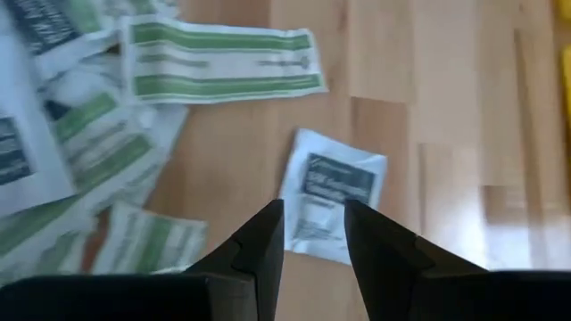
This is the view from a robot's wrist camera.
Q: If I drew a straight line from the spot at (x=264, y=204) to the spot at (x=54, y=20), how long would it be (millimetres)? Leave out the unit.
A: 104
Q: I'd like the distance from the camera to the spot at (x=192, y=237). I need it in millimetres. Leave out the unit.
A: 115
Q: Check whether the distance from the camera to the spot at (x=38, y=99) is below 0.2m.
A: yes
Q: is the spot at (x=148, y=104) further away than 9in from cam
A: no
